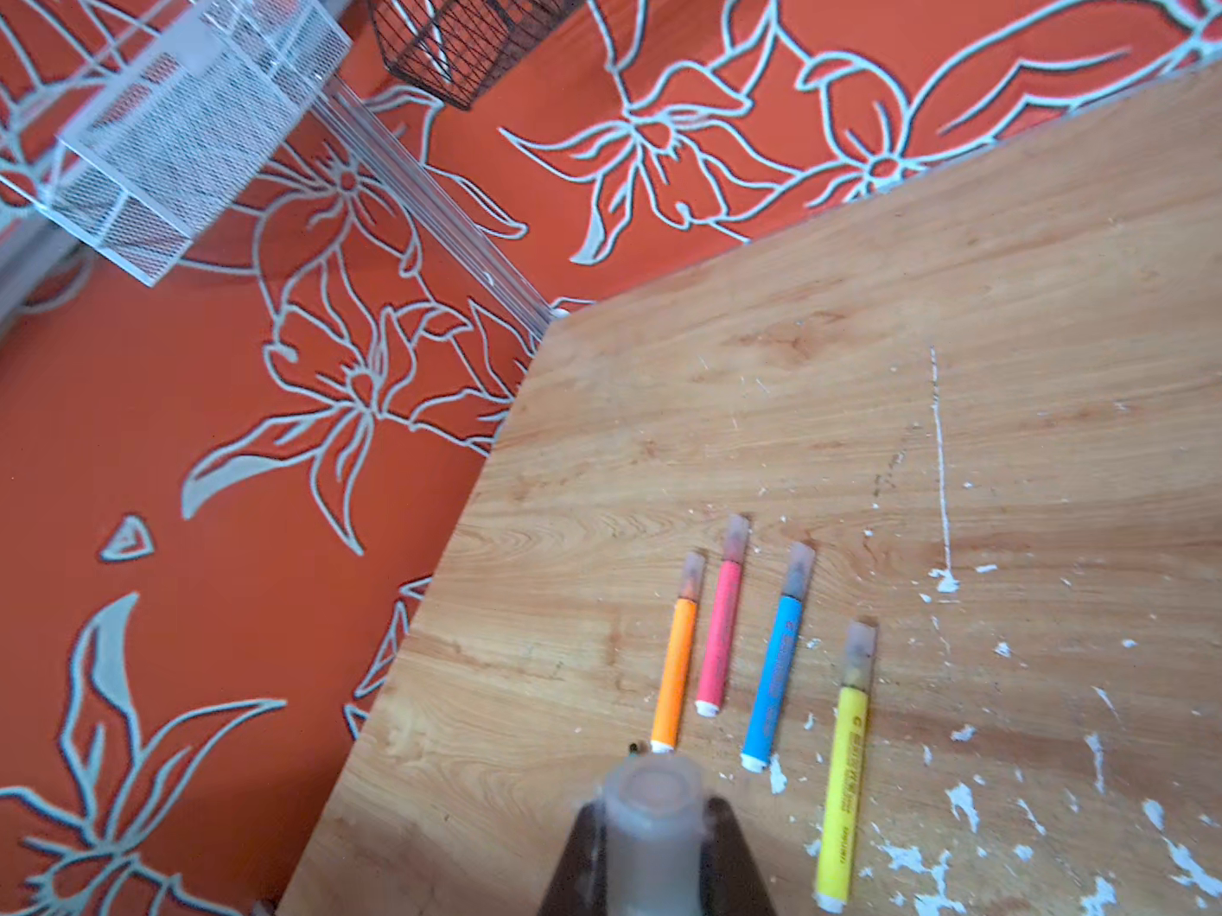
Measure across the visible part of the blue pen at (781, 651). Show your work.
Physical span: about 13.5 cm
Edges: (752, 771), (807, 545)
Span in the image = sqrt((807 - 752)^2 + (771 - 545)^2) = 233 px
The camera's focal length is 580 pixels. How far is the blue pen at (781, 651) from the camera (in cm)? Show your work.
Distance = focal length * physical span / span in the image = 580 * 13.5 / 233 = 33.6 cm
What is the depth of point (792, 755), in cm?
33.3
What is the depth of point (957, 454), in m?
0.362
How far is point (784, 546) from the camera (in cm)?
40.6
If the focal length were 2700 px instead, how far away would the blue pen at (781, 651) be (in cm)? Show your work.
Distance = focal length * physical span / span in the image = 2700 * 13.5 / 233 = 156.4 cm
